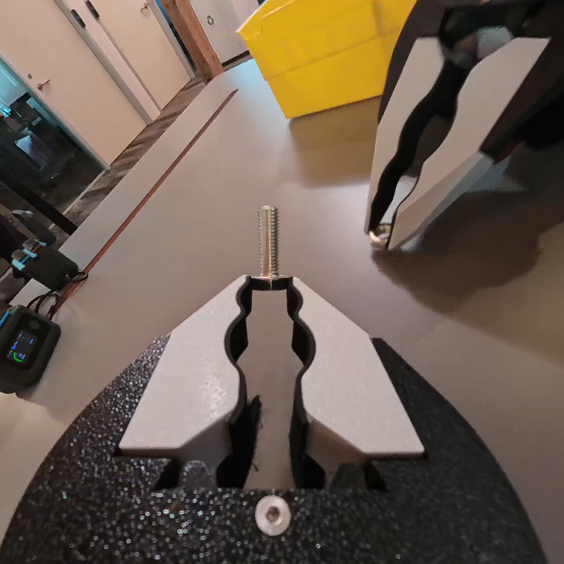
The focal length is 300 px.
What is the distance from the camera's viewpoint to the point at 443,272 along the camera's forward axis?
0.176 meters

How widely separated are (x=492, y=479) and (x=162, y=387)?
7.6cm

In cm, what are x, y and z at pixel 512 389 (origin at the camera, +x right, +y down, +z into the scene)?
(9.8, 4.7, 12.6)

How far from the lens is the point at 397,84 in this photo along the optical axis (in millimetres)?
182

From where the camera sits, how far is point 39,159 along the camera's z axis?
324.6cm

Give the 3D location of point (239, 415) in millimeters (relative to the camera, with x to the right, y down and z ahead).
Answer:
(-10, 33, 69)

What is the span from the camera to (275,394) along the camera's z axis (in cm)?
16.9

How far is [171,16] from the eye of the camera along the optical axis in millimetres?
3052

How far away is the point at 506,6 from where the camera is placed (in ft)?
0.466

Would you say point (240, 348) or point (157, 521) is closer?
point (157, 521)

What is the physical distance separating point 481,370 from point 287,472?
103 mm

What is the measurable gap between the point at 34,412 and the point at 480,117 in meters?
0.388

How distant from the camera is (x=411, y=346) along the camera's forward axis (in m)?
0.155

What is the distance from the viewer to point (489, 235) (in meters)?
0.179

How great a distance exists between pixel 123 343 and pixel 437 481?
0.273 m

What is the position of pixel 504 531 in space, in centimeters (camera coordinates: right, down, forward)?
(3.9, 4.4, 4.9)

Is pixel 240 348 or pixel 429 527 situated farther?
pixel 240 348

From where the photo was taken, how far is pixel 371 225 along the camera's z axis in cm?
20.5

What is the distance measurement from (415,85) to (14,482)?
384 mm

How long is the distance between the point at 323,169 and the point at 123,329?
0.816ft
